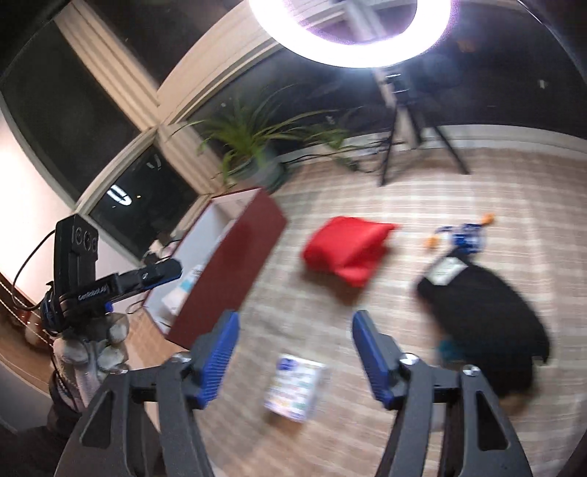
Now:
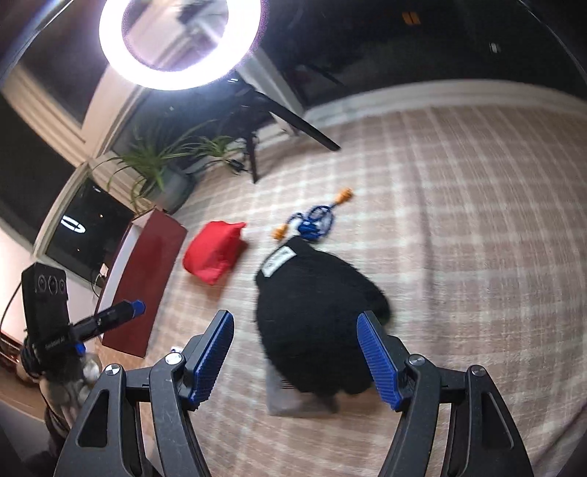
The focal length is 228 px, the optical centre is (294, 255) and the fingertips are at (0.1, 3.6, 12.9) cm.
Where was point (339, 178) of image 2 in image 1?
[477, 201]
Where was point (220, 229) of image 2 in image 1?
[362, 226]
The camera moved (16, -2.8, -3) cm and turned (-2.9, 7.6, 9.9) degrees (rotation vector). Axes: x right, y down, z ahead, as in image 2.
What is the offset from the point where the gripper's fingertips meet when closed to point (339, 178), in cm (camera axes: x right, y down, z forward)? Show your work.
Match in image 1: (477, 201)
Lens distortion: too large to triangulate
Depth ≈ 31.1 cm
Right of the camera ≈ 6.5 cm
Down from the camera ≈ -11.1 cm
Offset = (right, down, depth) - fingertips = (6.5, -11.1, 31.1) - (0.1, 3.6, 12.9) = (6.4, -14.7, 18.2) cm
Between the fingers? no
